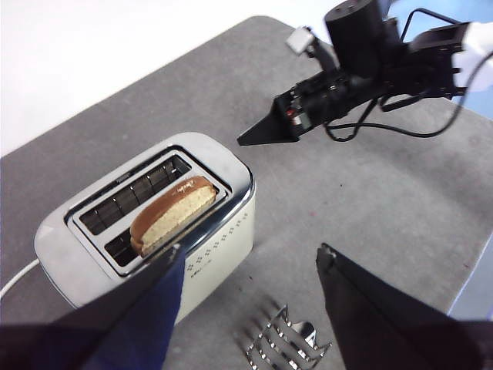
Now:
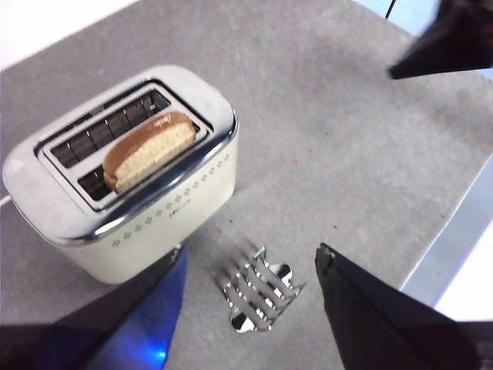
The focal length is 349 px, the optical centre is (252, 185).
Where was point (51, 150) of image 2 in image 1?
[80, 218]
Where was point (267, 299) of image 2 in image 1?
[291, 361]
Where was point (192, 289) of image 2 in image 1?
[215, 351]
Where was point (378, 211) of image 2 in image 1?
[400, 262]
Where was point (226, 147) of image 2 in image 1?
[245, 206]
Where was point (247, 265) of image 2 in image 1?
[269, 324]
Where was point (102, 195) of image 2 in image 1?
[128, 260]
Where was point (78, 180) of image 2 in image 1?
[105, 246]
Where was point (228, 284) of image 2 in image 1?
[251, 346]
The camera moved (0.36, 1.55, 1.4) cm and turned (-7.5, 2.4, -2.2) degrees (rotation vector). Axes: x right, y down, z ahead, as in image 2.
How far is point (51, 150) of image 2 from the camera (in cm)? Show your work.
In image 1: (80, 218)
Lens distortion: small
With the camera's turn undone = (80, 218) rotated by (7.5, -2.4, 2.2) degrees = (62, 165)
Parallax in y = 165 - 150 = 15 px
Pixels from centre = 165 - 185 = -20 px
Depth = (focal length * move down - pixels from centre * move ahead) / parallax = (349 * 1.55 - (-20) * 1.4) / 15 = (540.95 - (-28)) / 15 = 568.95 / 15 = 37.9 cm
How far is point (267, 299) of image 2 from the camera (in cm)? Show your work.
In image 1: (291, 361)
Lens distortion: small
With the camera's turn undone = (291, 361) rotated by (7.5, -2.4, 2.2) degrees = (269, 307)
Parallax in y = 307 - 299 = 8 px, too small to triangulate
Depth ≈ 49.5 cm
